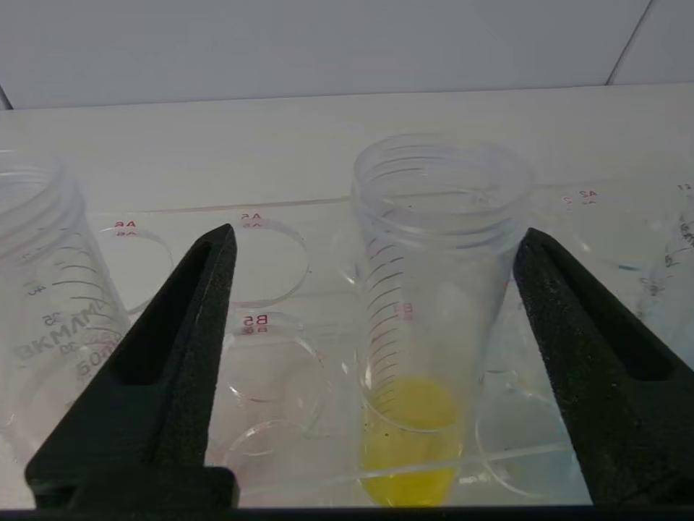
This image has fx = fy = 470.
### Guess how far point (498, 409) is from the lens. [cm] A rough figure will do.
18cm.

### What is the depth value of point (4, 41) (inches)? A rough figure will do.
10in.

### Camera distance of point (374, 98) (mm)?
296mm.

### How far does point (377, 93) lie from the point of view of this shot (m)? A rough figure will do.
0.30m.

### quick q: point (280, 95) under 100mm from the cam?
No.

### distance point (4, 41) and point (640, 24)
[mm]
363mm.

